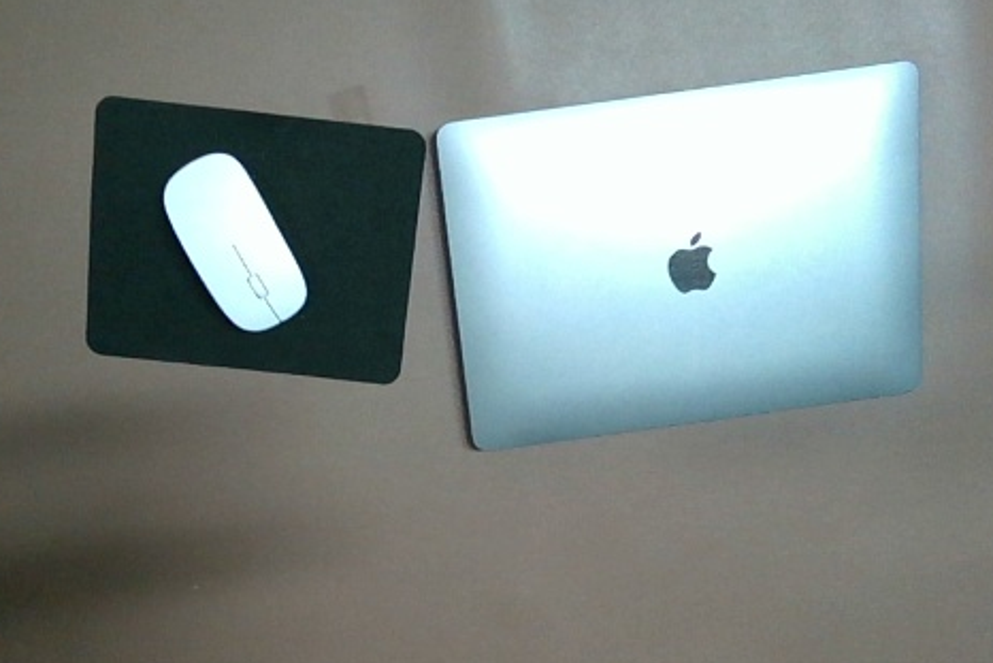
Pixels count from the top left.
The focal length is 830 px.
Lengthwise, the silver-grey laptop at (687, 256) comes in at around 30.1 centimeters.
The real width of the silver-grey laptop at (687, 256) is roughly 20.8 centimeters.
